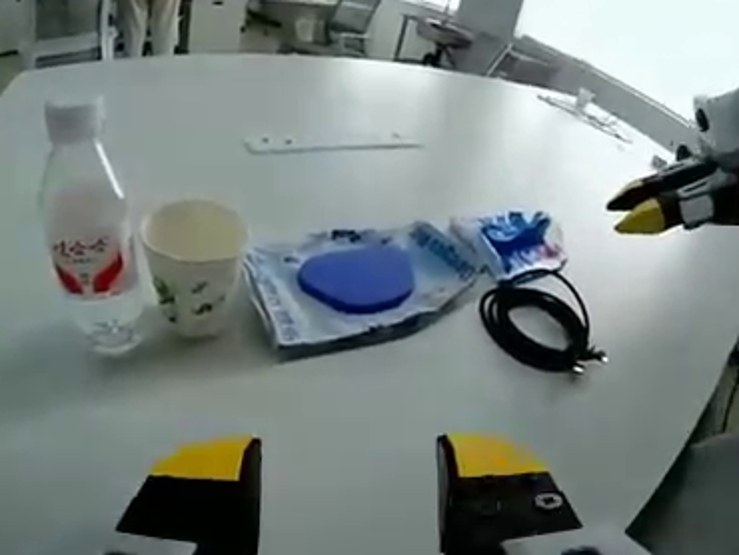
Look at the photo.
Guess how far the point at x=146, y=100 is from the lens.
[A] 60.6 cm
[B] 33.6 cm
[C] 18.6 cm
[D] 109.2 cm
[A] 60.6 cm
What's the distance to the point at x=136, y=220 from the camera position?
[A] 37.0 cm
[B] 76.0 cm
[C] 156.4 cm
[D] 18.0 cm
[A] 37.0 cm
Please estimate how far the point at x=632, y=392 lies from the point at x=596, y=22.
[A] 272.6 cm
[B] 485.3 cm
[A] 272.6 cm
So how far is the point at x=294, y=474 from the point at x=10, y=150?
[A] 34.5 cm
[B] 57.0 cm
[B] 57.0 cm
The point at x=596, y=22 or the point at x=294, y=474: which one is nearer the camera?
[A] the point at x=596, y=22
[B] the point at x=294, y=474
[B] the point at x=294, y=474
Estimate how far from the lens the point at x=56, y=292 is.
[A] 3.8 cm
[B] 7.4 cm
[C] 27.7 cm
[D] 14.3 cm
[C] 27.7 cm
